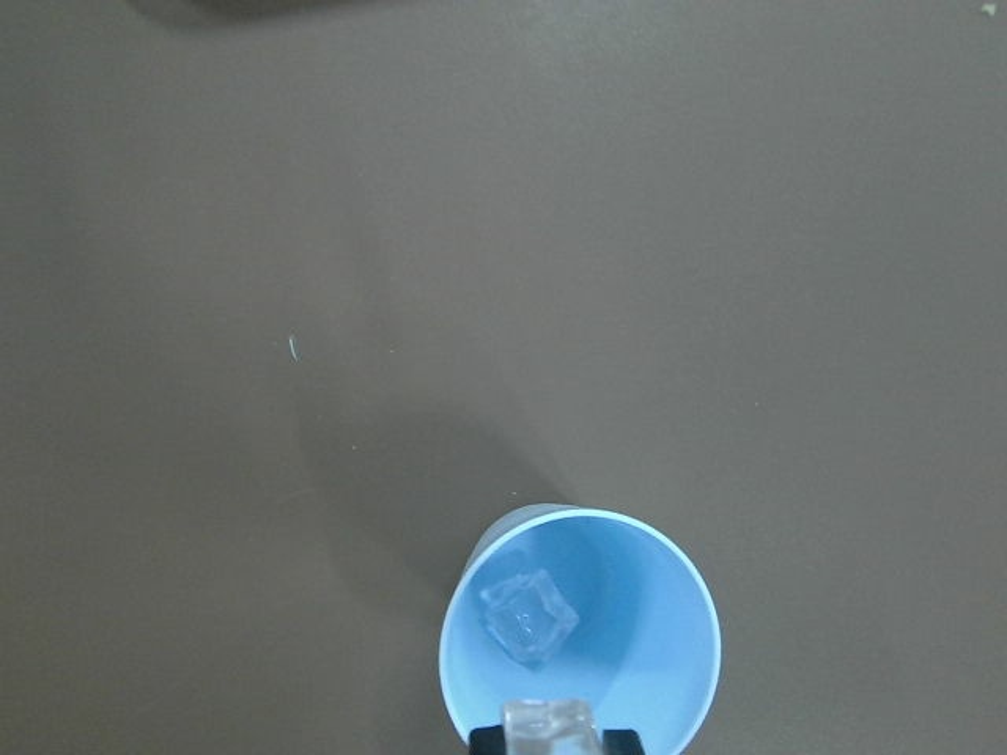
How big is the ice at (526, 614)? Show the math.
Actual size ≈ 3.3 cm
Endpoints: (503, 581), (554, 655)
Size in the image = √((554 - 503)² + (655 - 581)²) = 90 px
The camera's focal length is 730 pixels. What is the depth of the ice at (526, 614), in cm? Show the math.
Depth = focal length · actual size / size in the image = 730 · 3.3 / 90 = 26.8 cm
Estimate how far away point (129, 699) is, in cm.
26.5
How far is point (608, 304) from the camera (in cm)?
28.1
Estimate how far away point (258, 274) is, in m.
0.271
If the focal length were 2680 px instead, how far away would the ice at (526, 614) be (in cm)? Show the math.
Depth = focal length · actual size / size in the image = 2680 · 3.3 / 90 = 98.3 cm
